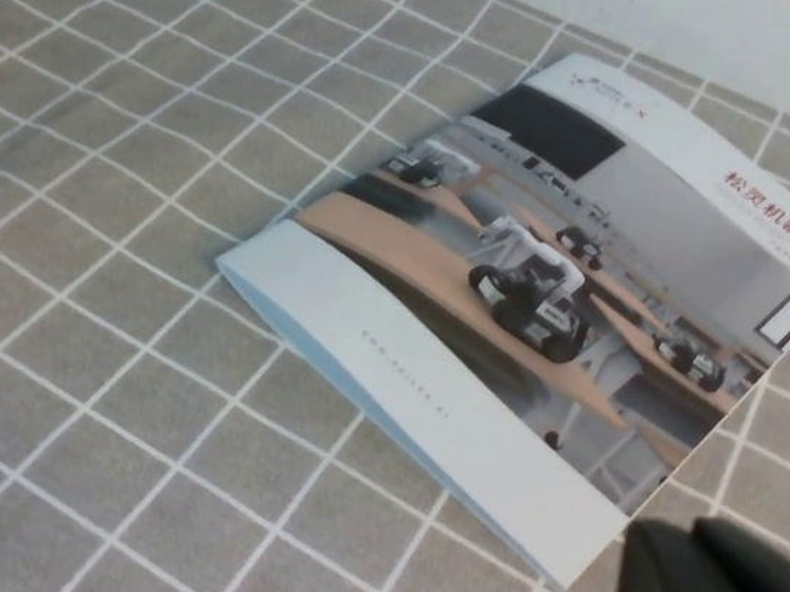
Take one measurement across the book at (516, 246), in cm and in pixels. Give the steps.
True span: about 20.6 cm
Edges: (408, 147), (713, 428)
Span in pixels = sqrt((713 - 408)^2 + (428 - 147)^2) = 415 px
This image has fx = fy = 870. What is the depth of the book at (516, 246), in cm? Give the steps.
Distance = focal length * true span / span in pixels = 870 * 20.6 / 415 = 43.2 cm
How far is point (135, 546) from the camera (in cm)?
32.9
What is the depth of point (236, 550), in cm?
33.3
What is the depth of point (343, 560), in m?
0.34
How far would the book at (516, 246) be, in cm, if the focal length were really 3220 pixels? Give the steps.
Distance = focal length * true span / span in pixels = 3220 * 20.6 / 415 = 159.8 cm
